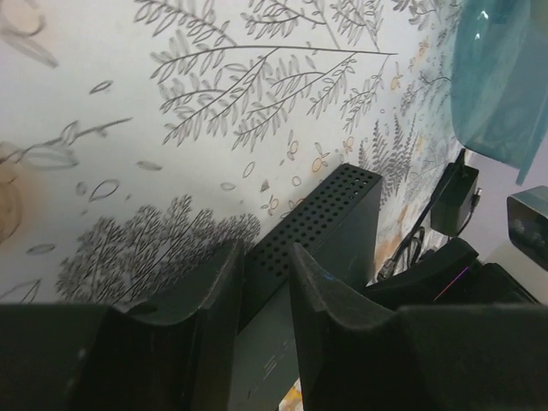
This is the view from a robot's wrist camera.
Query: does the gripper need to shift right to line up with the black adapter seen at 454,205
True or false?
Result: True.
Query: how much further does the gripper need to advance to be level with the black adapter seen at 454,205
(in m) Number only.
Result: 0.189
